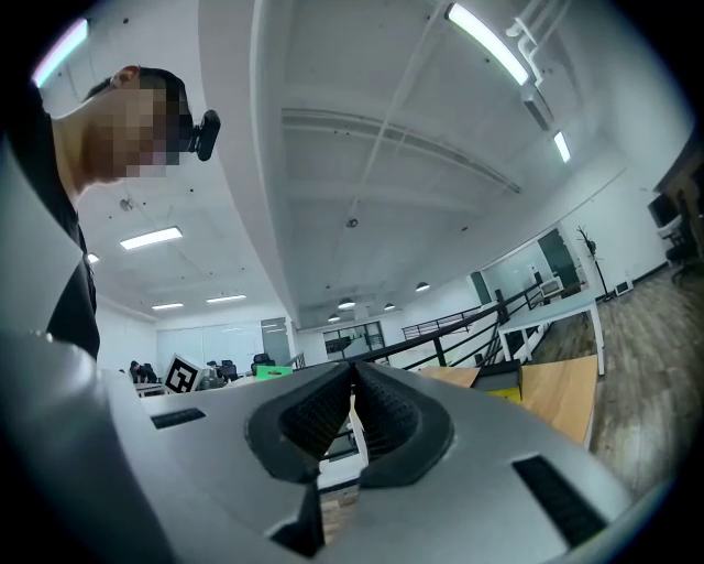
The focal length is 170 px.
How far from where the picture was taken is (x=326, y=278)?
225.12 inches

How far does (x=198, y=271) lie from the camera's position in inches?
150.17

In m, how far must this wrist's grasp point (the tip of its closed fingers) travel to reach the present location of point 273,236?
1.616

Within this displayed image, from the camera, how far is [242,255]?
12.575 feet

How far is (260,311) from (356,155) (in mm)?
5522

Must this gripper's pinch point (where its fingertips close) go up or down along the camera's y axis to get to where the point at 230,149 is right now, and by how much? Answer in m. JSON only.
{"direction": "up", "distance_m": 0.786}

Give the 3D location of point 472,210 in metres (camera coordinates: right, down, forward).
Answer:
(3.416, -1.986, 3.960)

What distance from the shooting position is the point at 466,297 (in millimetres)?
5566

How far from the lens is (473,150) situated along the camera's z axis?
6.601 feet

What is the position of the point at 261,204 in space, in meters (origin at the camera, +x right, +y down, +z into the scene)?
(-0.693, -0.574, 1.101)

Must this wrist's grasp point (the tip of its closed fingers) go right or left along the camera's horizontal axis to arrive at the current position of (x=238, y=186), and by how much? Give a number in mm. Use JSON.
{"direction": "left", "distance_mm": 756}

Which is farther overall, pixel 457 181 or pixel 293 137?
pixel 457 181

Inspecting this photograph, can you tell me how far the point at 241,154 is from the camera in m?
0.716

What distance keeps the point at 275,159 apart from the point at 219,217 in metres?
1.743

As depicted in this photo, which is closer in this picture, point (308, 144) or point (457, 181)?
point (308, 144)

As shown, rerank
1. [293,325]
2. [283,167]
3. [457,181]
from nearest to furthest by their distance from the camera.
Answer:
[283,167] → [457,181] → [293,325]

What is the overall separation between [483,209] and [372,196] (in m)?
3.697

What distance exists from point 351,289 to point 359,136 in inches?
228.74

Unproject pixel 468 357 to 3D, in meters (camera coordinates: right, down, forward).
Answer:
(1.328, 0.890, 1.597)

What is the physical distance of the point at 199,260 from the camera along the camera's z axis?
11.329 feet

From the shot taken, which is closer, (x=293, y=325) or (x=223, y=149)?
(x=223, y=149)

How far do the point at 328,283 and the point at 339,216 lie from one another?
10.686ft

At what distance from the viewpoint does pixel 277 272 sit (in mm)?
2109

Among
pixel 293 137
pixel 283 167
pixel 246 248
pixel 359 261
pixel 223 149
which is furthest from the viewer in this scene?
pixel 359 261

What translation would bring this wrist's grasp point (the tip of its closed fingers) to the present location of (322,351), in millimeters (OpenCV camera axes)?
(-1379, 3239, 7136)

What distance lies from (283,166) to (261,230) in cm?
137.1

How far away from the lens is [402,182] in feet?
9.088
